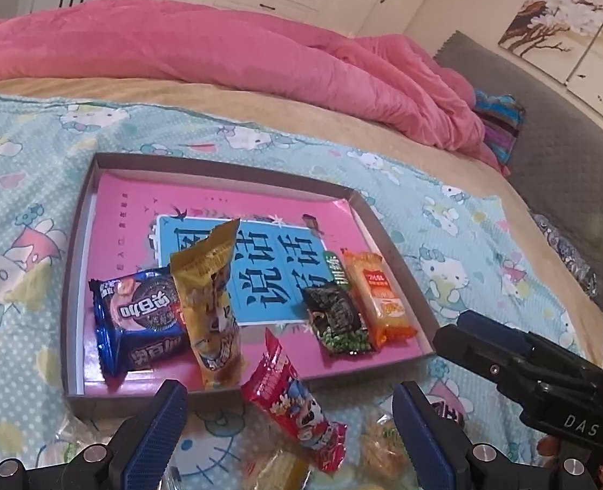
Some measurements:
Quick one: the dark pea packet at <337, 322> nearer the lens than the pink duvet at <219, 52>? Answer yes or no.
yes

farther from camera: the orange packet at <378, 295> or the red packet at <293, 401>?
the orange packet

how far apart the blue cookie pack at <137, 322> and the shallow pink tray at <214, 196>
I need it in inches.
7.1 in

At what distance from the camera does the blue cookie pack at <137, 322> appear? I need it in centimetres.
17.4 cm

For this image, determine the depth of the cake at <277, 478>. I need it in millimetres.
150 mm

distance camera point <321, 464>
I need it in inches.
7.4 in

